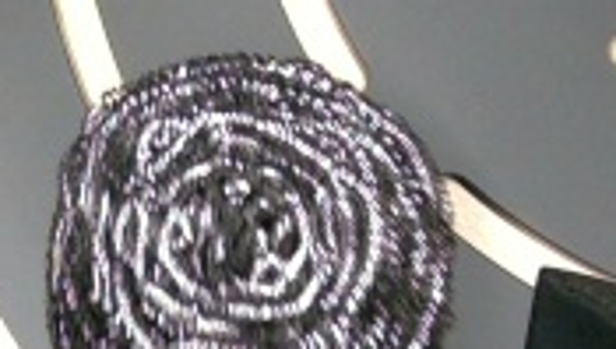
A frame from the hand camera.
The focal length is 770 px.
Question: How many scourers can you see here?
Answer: There is one scourer.

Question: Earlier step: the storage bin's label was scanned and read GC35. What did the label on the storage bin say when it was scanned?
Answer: It read GC35.

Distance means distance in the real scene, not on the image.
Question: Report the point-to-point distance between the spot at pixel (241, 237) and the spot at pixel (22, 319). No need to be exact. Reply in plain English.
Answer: They're about 6 cm apart.

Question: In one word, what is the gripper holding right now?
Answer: Nothing

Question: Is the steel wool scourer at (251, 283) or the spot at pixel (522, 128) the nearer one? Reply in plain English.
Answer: Closer: the steel wool scourer at (251, 283)

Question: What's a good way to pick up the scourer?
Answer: Squeeze it gently around its sides so the springy coils don't snag or get pulled loose.

